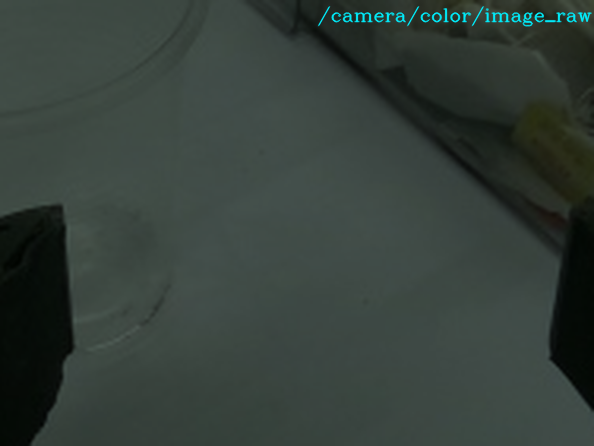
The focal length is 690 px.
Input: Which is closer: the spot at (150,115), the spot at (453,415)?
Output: The spot at (150,115)
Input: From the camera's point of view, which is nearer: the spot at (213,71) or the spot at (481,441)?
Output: The spot at (481,441)
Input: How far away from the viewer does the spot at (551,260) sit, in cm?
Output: 21cm
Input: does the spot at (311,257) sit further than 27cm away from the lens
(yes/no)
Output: No
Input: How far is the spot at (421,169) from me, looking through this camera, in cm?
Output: 22cm
